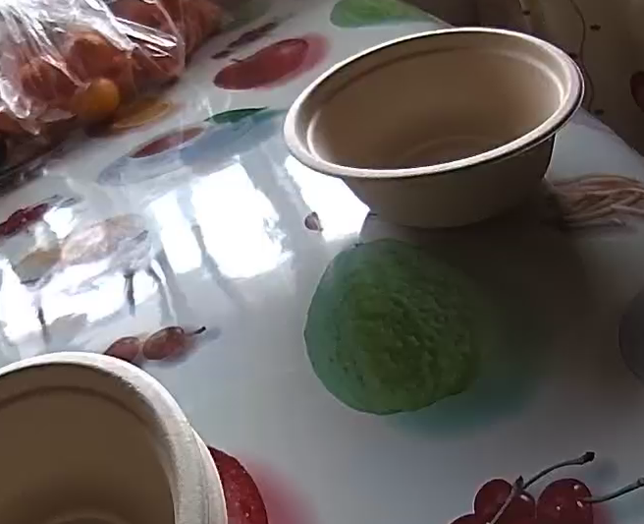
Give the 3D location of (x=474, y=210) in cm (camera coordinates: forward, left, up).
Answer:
(23.3, -6.0, 2.2)

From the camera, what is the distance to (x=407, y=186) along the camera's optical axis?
216mm

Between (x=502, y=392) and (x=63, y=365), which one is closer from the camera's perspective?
(x=63, y=365)

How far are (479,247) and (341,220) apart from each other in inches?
2.72

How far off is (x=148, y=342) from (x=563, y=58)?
222 mm

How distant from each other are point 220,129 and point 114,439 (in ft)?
0.91

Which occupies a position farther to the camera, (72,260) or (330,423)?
(72,260)

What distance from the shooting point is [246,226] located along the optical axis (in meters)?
0.30

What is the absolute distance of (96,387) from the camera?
6.35 inches

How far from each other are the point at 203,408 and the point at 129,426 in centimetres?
6.0

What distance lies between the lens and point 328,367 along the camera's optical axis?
0.22m

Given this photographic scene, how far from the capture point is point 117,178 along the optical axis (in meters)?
0.39

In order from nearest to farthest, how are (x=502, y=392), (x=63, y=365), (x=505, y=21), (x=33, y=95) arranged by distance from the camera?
(x=63, y=365), (x=502, y=392), (x=33, y=95), (x=505, y=21)

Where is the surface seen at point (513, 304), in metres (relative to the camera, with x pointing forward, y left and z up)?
(0.220, -0.072, -0.012)

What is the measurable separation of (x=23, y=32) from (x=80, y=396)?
0.43m

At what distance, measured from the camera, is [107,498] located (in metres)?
0.17

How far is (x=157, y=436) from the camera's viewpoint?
142 millimetres

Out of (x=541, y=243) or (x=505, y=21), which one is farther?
(x=505, y=21)

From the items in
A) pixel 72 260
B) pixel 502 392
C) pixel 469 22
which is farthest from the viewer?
pixel 469 22

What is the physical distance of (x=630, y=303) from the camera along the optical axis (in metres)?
0.20

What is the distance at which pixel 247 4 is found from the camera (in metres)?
0.63

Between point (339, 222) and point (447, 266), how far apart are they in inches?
2.45

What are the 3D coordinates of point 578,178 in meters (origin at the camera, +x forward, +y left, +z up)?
(0.263, -0.120, 0.044)
